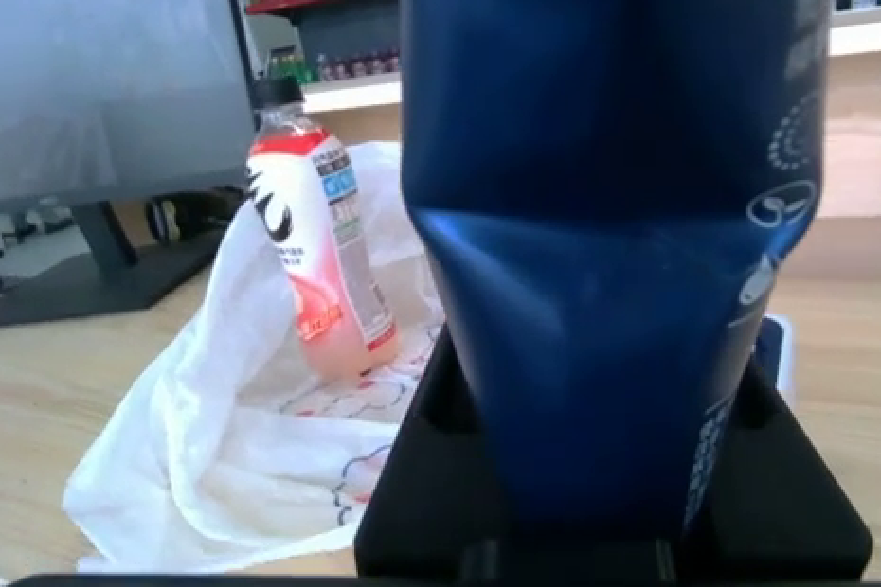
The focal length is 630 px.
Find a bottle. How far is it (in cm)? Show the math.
Pixel: (300, 167)
Edge pixels: (273, 80), (354, 376)
Span in the image = √((354 − 273)² + (376 − 80)²) = 307 px
Physical span ≈ 20.9 cm
Distance from the camera = focal length × physical span / span in the image = 630 × 20.9 / 307 = 42.9 cm
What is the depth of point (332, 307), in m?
0.44
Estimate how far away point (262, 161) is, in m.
0.40
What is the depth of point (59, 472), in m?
0.42
